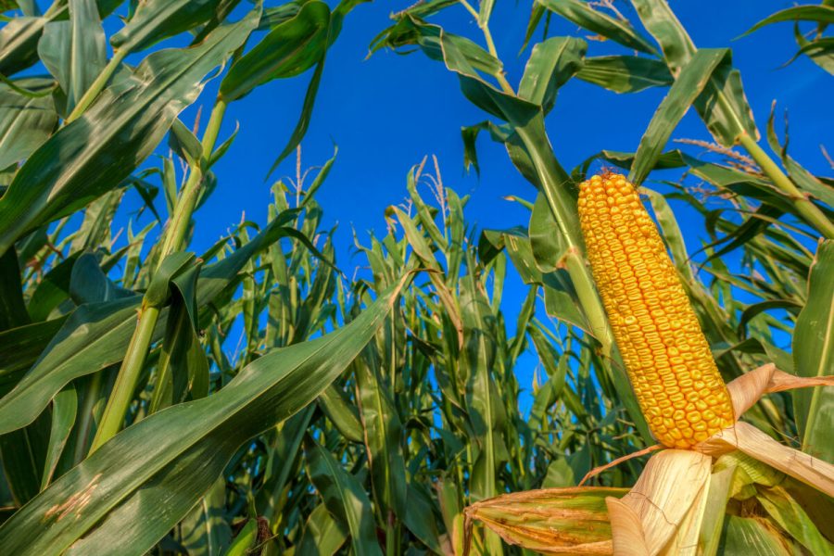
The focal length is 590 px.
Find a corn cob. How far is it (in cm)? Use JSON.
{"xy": [651, 317], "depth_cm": 37.1}
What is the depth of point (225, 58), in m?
0.452
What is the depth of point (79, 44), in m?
0.466
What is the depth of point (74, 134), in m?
0.381
